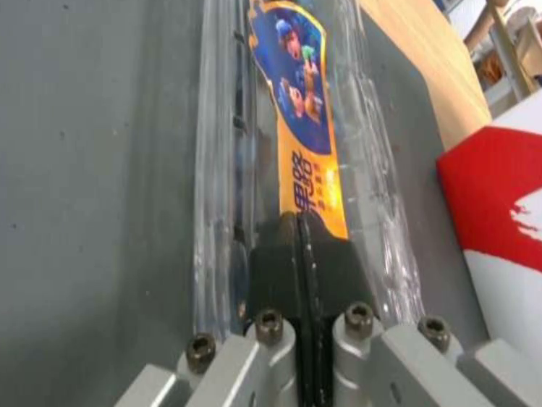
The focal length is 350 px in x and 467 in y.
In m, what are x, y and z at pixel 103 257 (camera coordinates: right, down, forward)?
(-0.052, 0.012, 0.108)

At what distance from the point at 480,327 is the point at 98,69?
291mm

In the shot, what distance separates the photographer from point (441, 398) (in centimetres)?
7.1

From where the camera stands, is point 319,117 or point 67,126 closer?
point 67,126

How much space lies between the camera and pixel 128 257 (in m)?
0.11

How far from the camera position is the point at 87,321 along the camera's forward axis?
99mm

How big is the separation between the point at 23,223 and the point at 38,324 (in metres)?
0.02

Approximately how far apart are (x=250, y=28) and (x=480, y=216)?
217 mm

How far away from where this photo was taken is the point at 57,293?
3.80 inches

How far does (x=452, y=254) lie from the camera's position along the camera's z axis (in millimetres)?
280

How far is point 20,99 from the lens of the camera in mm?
107

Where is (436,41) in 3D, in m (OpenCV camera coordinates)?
(0.229, -0.168, 0.488)

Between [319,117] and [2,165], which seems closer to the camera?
[2,165]

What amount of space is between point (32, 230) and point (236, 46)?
124mm

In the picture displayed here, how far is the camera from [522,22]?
50.36 inches

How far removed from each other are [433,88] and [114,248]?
382 mm

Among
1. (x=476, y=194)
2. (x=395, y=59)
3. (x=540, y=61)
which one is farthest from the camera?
(x=540, y=61)

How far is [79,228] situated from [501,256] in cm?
28.7

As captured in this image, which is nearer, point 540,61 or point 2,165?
point 2,165

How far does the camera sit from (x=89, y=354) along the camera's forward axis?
0.10 metres

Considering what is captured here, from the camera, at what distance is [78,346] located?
96 millimetres

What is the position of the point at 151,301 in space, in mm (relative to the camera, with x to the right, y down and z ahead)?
(-39, 24, 113)

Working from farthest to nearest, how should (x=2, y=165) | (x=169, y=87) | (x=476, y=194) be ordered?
1. (x=476, y=194)
2. (x=169, y=87)
3. (x=2, y=165)
